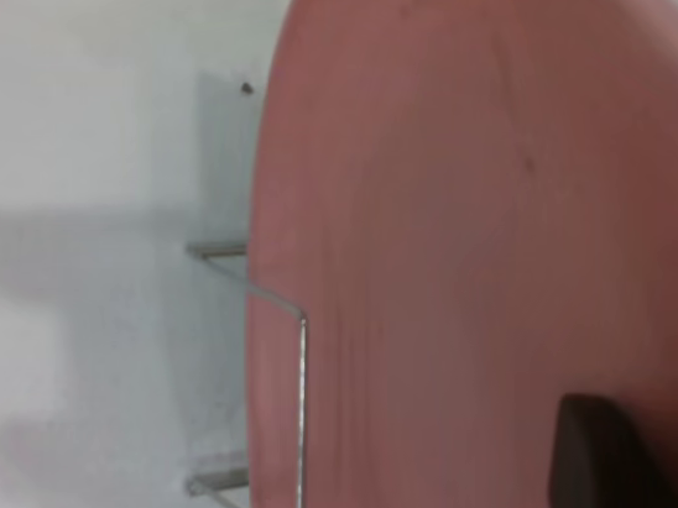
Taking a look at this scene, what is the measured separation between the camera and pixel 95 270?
0.856 feet

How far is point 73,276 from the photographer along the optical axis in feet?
0.846

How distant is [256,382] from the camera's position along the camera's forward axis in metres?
0.268

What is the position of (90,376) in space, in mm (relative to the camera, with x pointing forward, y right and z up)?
(260, -85, -42)

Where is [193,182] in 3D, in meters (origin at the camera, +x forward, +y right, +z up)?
(0.275, -0.053, 0.026)

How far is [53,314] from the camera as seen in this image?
0.255 m

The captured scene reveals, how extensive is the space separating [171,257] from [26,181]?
54 mm

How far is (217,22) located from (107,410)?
0.145m

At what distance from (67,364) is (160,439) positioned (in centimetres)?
4.2

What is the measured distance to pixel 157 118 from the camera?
0.270 m

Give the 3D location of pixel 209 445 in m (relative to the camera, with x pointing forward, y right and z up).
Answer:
(0.276, -0.048, -0.071)

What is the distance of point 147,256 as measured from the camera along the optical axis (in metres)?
0.268

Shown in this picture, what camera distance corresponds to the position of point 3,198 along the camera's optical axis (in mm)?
249

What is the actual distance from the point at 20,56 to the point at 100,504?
15.4 cm

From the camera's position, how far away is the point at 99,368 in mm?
261

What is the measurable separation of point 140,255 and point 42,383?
0.176 ft

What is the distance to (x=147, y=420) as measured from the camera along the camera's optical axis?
268mm

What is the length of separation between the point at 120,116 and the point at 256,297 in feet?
0.258
